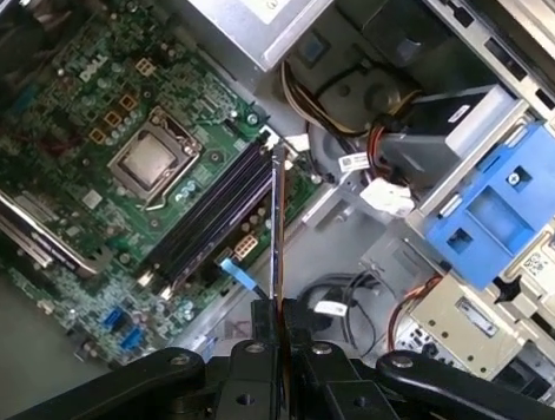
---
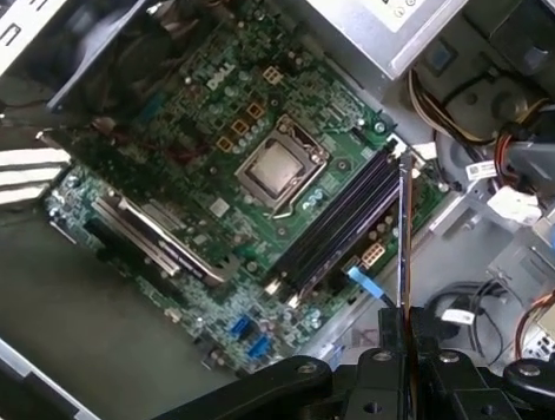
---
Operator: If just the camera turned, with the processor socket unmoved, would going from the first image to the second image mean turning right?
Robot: no
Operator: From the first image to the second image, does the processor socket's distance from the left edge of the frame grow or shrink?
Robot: grow
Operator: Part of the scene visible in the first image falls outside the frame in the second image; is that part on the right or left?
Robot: right
